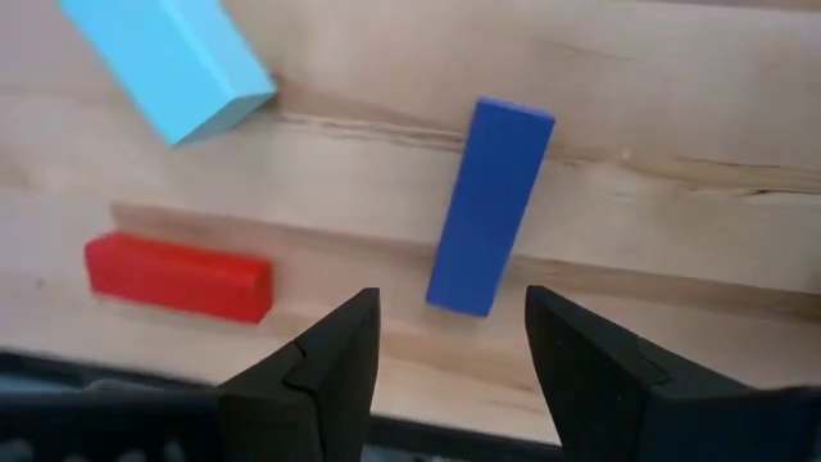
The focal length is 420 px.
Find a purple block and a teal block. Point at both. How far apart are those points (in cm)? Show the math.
Purple block: at (490, 205), depth ≈ 14.8 cm
Teal block: at (167, 64), depth ≈ 12.1 cm
Offset in the image plane ≈ 10.8 cm
Depth offset = 14.8 - 12.1 = 2.7 cm
Distance = √(offset in the image plane² + depth offset²) = √(10.8² + 2.7²) = 11.1 cm
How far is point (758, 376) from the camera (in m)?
0.166
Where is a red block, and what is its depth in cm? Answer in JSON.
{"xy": [180, 277], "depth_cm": 17.1}
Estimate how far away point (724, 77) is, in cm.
12.7
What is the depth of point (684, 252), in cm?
15.0
